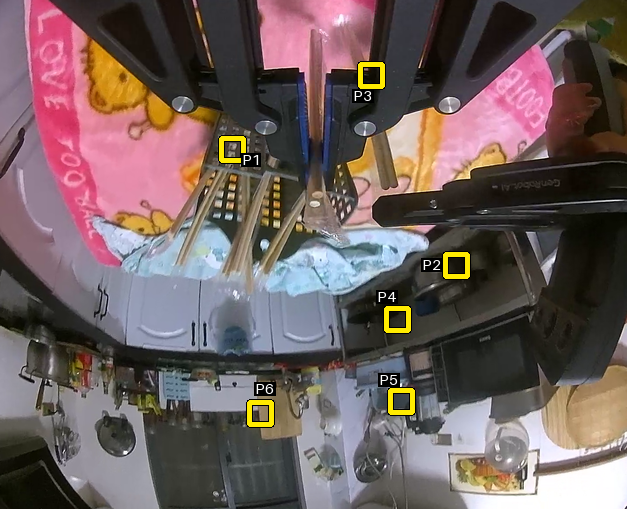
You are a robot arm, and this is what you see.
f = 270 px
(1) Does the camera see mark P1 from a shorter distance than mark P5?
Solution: yes
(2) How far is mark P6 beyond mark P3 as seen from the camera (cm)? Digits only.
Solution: 162.9
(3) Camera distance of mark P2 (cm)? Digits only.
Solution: 108.9
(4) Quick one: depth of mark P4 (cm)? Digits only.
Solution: 169.0
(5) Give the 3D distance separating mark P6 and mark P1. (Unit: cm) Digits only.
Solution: 193.4
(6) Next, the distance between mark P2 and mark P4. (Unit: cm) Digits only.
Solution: 71.8
